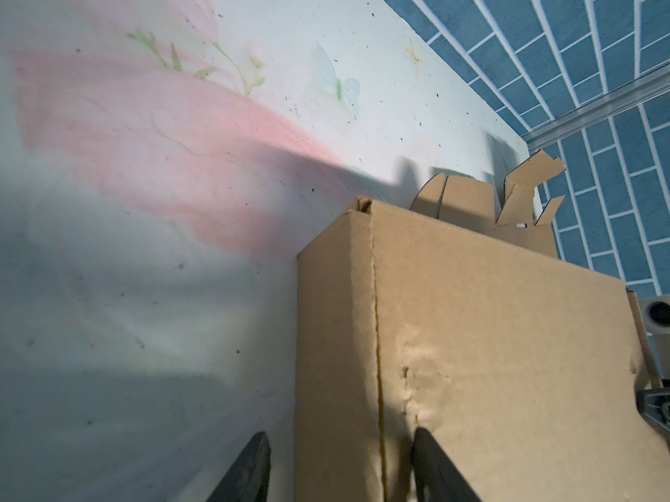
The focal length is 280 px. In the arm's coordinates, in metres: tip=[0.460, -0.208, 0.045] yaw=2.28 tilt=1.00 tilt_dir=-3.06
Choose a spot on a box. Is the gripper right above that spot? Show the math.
Box: pixel (463, 336)
Spot straight below the gripper: (335, 443)
Gap right in the image ≈ 0.051 m
Gap up in the image ≈ 0.033 m
Image right, in the arm's axes = (cos(yaw), sin(yaw)) = (cos(2.28), sin(2.28)) = (-0.651, 0.759)
Image up, in the arm's axes = (-sin(yaw), cos(yaw)) = (-0.759, -0.651)
Move = gap right × image right + gap up × image up = 0.051 × (-0.651, 0.759) + 0.033 × (-0.759, -0.651) = (-0.058, 0.017) m
Target = tip + move = (0.460, -0.208) + (-0.058, 0.017) = (0.402, -0.191) m
Distance to move = √((-0.058)² + 0.017²) = 0.060 m
Lined up (within 0.02 m)? 0.060 ≥ 0.02, so no
